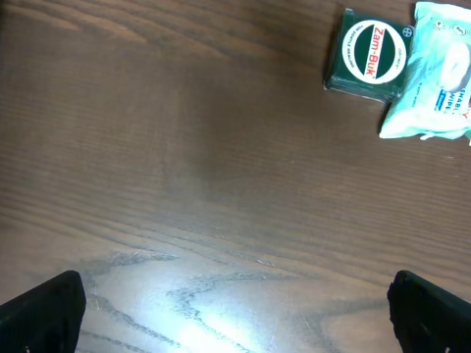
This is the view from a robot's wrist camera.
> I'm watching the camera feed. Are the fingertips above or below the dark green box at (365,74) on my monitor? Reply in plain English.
In the picture, the fingertips are below the dark green box at (365,74).
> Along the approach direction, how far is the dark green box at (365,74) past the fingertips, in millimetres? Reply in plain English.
The approach depth from the fingertips to the dark green box at (365,74) is about 206 mm.
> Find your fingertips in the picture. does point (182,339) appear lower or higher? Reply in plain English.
Point (182,339) is lower in the picture.
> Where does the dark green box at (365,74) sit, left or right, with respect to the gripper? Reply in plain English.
In this image, the dark green box at (365,74) sits on the gripper's right.
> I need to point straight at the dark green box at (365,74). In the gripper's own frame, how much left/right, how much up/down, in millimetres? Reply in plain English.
The sideways and vertical offset from the gripper's axis to the dark green box at (365,74) is 110 mm to the right and 33 mm up.
